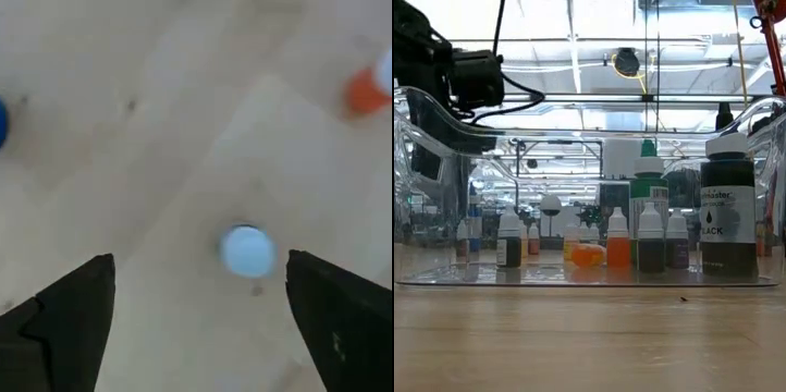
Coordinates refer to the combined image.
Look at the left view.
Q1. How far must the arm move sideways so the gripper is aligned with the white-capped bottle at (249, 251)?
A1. 22 mm right.

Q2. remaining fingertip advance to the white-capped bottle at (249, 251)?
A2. 23 mm.

